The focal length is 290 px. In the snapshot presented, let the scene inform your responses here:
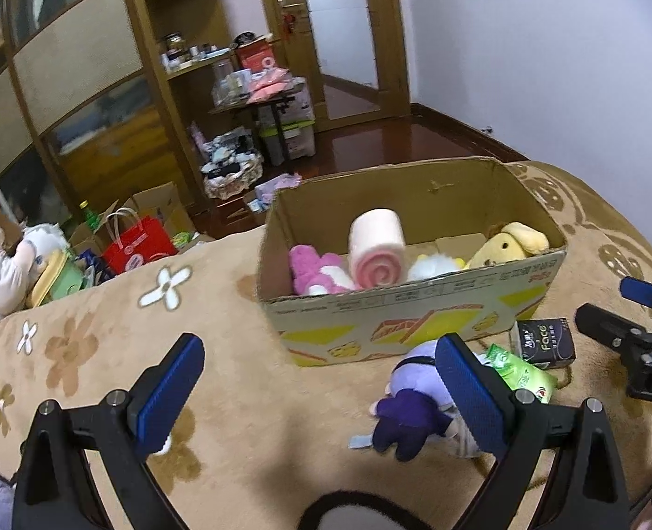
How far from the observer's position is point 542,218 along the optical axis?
19.3cm

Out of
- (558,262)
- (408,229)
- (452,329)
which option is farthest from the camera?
(408,229)

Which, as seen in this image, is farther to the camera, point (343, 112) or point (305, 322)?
point (343, 112)

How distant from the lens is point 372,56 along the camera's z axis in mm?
1578

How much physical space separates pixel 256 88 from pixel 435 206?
0.934m

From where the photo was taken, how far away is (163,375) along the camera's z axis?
74 millimetres

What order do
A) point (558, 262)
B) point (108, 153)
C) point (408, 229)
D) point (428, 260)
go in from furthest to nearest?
point (108, 153) → point (408, 229) → point (428, 260) → point (558, 262)

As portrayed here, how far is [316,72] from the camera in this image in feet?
5.078

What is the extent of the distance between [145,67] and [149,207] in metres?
0.603

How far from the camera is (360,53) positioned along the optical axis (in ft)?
5.106

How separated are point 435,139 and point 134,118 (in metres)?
1.702

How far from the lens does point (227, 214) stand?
1178 millimetres

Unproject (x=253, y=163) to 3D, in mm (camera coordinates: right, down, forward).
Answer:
(-317, -446, 1177)

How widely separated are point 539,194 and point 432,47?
166.4cm

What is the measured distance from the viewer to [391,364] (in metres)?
0.245

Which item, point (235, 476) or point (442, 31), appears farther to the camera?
point (442, 31)

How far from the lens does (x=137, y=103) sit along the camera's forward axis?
36.11 inches

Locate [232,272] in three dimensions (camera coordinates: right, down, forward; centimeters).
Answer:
(-12.2, 1.0, 36.2)

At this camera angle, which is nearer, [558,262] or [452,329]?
[558,262]

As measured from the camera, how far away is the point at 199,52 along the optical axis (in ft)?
3.176

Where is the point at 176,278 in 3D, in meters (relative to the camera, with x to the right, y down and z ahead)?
(-0.213, 0.021, 0.368)

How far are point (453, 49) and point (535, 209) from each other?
1.683 metres

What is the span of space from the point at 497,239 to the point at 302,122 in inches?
54.16
